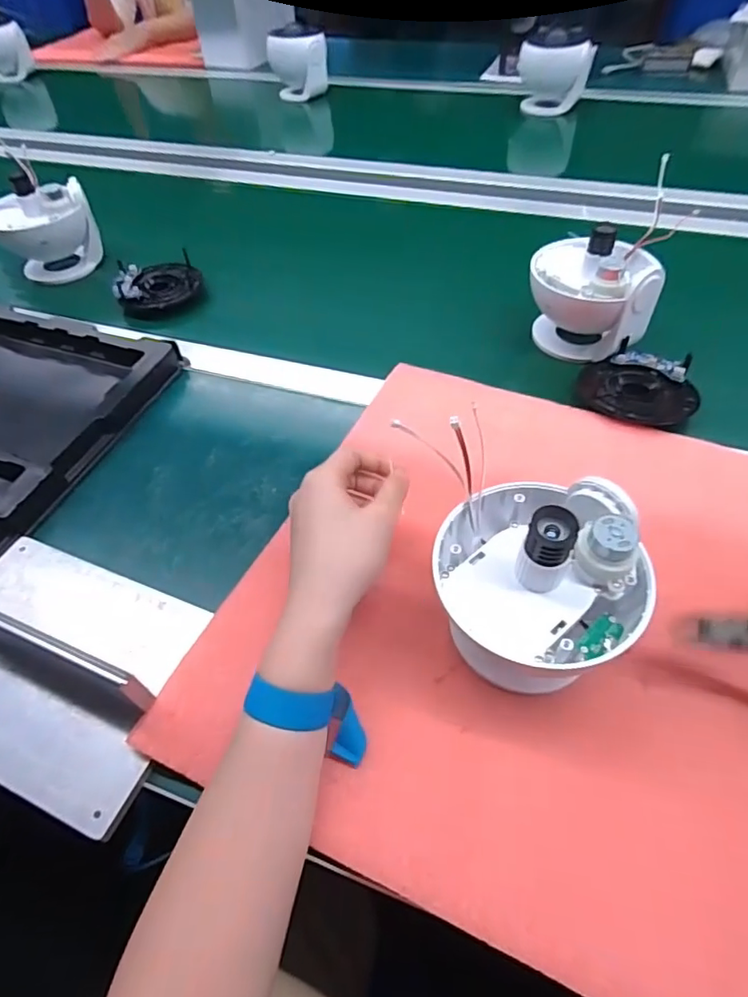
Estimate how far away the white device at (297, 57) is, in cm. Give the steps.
Edge pixels: (296, 22), (296, 103)
True size ≈ 16.4 cm
Apparent size = 103 − 22 = 81 px
Focal length ≈ 550 px
Distance = focal length × true size / apparent size = 550 × 16.4 / 81 = 111.4 cm
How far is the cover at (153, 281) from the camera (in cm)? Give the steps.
Edge pixels: (113, 294), (203, 278)
True size ≈ 11.0 cm
Apparent size = √((203 − 113)² + (294 − 278)²) = 91 px
Distance = focal length × true size / apparent size = 550 × 11.0 / 91 = 66.5 cm
